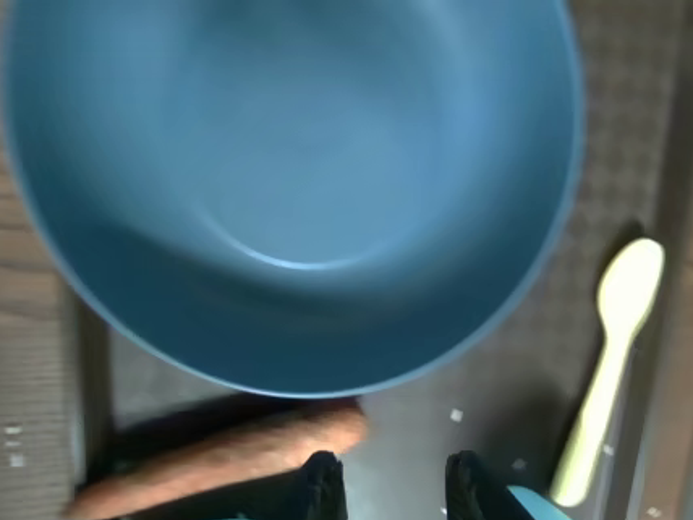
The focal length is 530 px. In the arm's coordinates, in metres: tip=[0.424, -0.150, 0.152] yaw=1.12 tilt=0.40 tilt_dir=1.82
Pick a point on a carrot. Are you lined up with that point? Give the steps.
Carrot: at (264, 447)
Going straight down, the gripper lands at: (284, 305)
Gap right in the picture: about -0.012 m
Gap up in the picture: about -0.060 m
Picture right, in the arm's axes = (cos(yaw), sin(yaw)) = (cos(1.12), sin(1.12)) = (0.436, 0.900)
Picture up, in the arm's axes = (-sin(yaw), cos(yaw)) = (-0.900, 0.436)
Move = gap right * picture right + gap up * picture up = -0.012 * (0.436, 0.900) + (-0.060) * (-0.900, 0.436) = (0.049, -0.037) m
Target = tip + move = (0.424, -0.150) + (0.049, -0.037) = (0.473, -0.187) m
Length of the move = sqrt(0.049^2 + (-0.037)^2) = 0.061 m
Lined up (within 0.02 m)? 0.061 >= 0.02, so no
